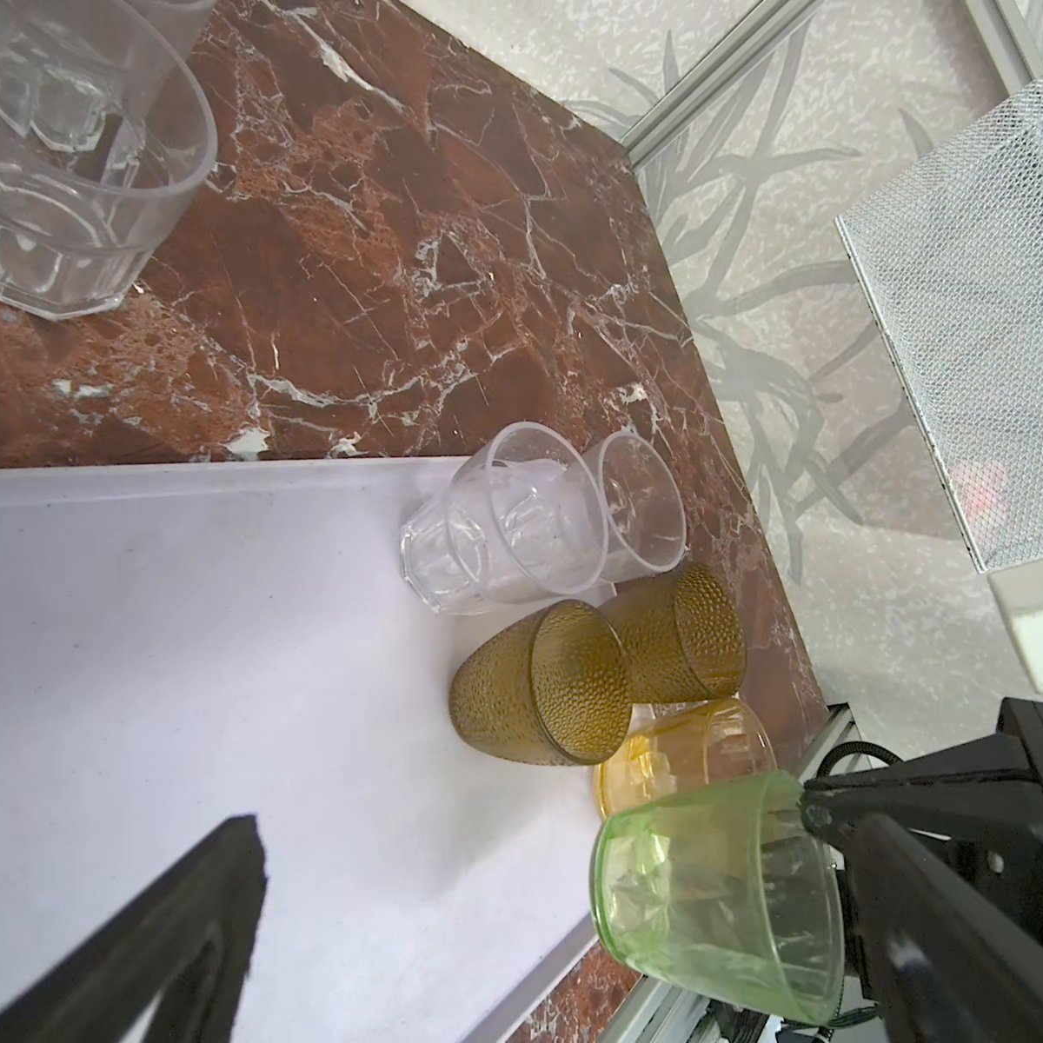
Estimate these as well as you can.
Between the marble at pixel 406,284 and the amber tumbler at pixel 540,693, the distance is 0.276 metres.
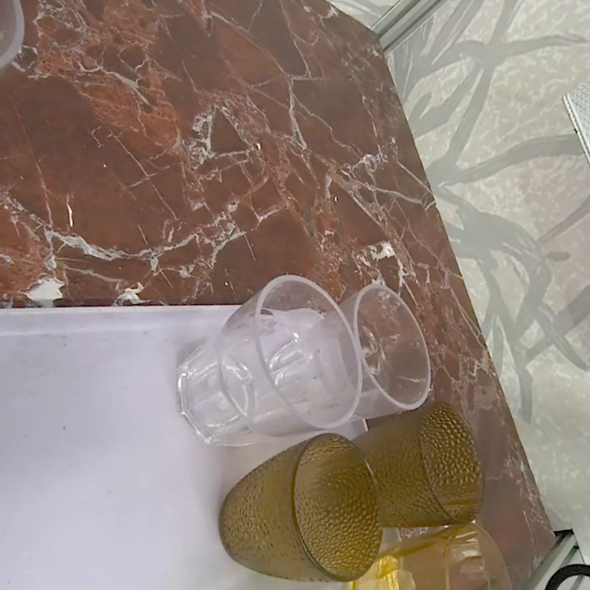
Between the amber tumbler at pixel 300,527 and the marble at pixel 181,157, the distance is 0.277 metres.
